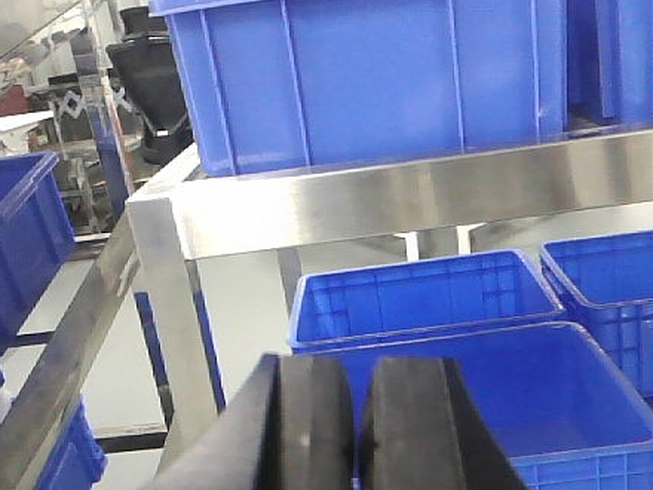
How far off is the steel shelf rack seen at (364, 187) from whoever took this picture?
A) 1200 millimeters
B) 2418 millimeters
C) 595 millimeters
C
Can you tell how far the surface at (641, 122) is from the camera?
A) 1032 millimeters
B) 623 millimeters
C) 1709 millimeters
B
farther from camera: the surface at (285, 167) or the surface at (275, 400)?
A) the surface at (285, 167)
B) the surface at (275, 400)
A
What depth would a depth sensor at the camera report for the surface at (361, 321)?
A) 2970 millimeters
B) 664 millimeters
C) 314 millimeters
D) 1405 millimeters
D
